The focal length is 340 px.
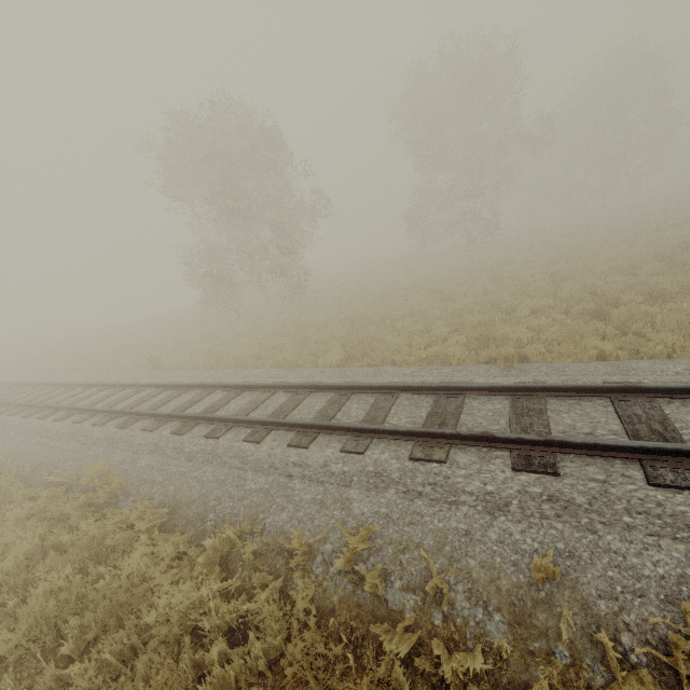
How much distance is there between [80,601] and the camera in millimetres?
4652

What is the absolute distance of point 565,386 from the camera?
225 inches

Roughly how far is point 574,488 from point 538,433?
40.8 inches

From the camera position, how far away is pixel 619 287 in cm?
1127

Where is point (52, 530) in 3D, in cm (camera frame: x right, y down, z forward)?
(-551, 350, 650)

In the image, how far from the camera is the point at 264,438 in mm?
6645

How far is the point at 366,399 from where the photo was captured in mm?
7281

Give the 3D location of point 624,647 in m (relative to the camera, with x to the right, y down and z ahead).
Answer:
(2.32, 2.50, 2.86)

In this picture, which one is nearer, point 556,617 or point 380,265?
point 556,617

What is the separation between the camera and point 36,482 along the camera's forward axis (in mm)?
7598

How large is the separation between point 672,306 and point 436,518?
995 cm

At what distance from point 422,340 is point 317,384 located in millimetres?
4348

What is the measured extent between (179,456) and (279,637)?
441 centimetres

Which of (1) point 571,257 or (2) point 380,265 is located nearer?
(1) point 571,257

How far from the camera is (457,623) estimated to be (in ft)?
11.0

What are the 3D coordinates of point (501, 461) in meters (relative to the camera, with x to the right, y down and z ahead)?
(2.14, 1.59, 4.70)

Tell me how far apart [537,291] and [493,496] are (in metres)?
11.7

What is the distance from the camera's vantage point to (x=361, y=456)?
5477 mm

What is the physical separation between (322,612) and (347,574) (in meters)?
0.46

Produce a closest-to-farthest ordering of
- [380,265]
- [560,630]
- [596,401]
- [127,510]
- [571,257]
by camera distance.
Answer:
[560,630]
[596,401]
[127,510]
[571,257]
[380,265]

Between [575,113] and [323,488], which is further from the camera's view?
[575,113]

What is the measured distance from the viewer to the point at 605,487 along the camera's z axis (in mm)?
3963

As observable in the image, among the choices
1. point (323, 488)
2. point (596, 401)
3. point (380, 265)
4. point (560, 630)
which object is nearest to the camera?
point (560, 630)
